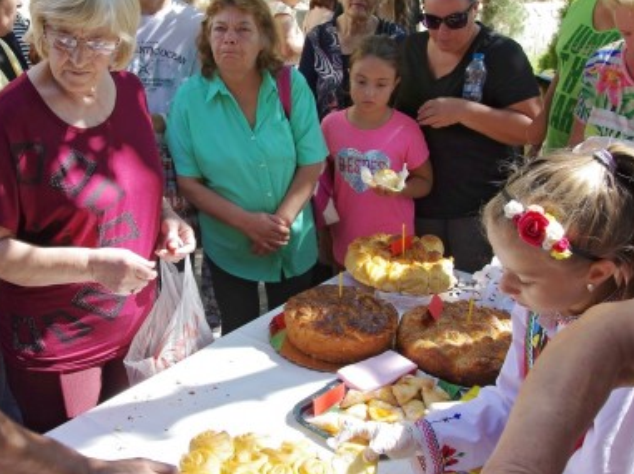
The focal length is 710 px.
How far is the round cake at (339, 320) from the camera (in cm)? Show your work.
Edge pixels: (283, 325), (397, 325)
Actual size ≈ 36.1 cm
Size in pixels = 397 − 283 = 114 px
Depth = focal length × actual size / size in pixels = 710 × 36.1 / 114 = 224.8 cm
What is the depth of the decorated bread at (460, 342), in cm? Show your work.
Edge pixels: (399, 322), (505, 355)
Actual size ≈ 33.5 cm
Size in pixels = √((505 − 399)² + (355 − 322)²) = 111 px
Depth = focal length × actual size / size in pixels = 710 × 33.5 / 111 = 214.3 cm
